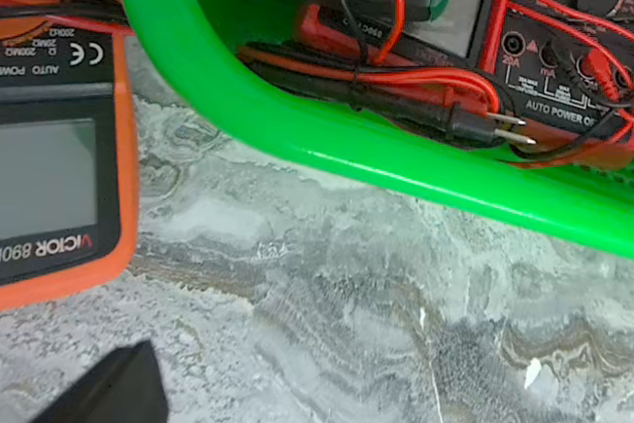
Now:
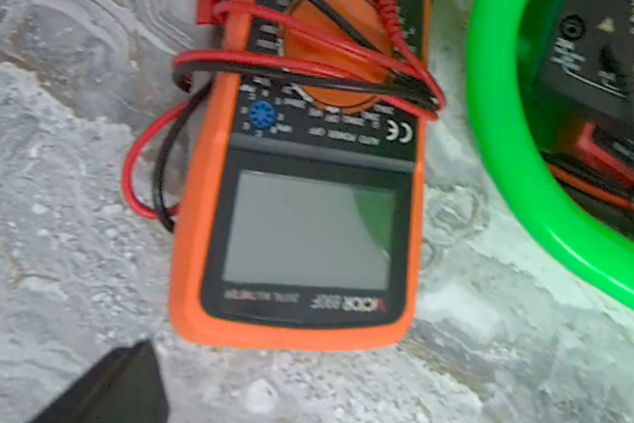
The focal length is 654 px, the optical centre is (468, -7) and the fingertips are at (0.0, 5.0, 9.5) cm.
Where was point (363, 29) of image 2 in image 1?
out of view
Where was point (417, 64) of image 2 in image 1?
out of view
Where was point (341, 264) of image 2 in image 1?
[30, 209]
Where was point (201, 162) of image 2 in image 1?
out of view
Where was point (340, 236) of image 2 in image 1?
[23, 180]
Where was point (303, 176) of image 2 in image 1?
out of view
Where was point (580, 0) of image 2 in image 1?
out of view
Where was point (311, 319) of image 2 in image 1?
out of view
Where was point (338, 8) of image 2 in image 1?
out of view
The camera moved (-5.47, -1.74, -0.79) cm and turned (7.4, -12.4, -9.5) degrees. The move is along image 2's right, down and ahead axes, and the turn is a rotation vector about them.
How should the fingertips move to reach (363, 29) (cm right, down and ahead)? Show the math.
Match in image 1: out of view, so can't triangulate
Depth by eye ~ 24.5 cm
Right of the camera = (x - centre x) * depth / focal length = (363 - 468) * 24.5 / 654 = -3.9 cm
Down from the camera = (y - centre y) * depth / focal length = (29 - (-7)) * 24.5 / 654 = 1.3 cm
From the fingertips = (right, down, depth) - fingertips = (-3.9, 1.3, 24.5) - (0.0, 5.0, 9.5) = (-3.9, -3.7, 15.0) cm
Between the fingers? no
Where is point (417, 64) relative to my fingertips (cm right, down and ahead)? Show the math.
Match in image 1: out of view, so can't triangulate
Depth by eye ~ 24.0 cm
Right of the camera ~ -1.9 cm
Down from the camera ~ 2.4 cm
From the fingertips = (right, down, depth) - fingertips = (-1.9, 2.4, 24.0) - (0.0, 5.0, 9.5) = (-1.9, -2.6, 14.5) cm
Between the fingers? no
